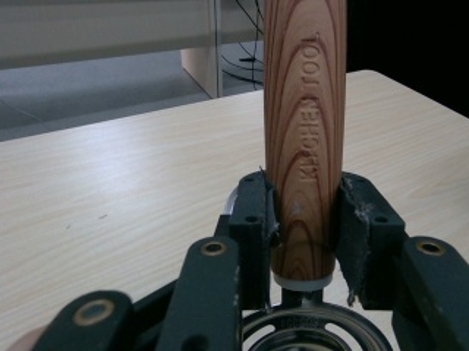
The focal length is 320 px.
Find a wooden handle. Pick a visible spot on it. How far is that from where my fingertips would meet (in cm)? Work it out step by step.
Where the fingertips would meet: pixel (304, 196), depth ~ 11.4 cm
Wooden handle: pixel (305, 130), depth ~ 9.3 cm
Ahead = object depth - fingertip depth = 9.3 - 11.4 = -2.1 cm
Right of the fingertips ~ -0.1 cm
Down from the fingertips ~ -2.1 cm
Total distance = sqrt(ahead**2 + right**2 + down**2) = sqrt((-2.1)**2 + (-0.1)**2 + (-2.1)**2) = 3.0 cm
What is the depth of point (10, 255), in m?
0.305
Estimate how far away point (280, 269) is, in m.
0.107
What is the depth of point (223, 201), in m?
0.385
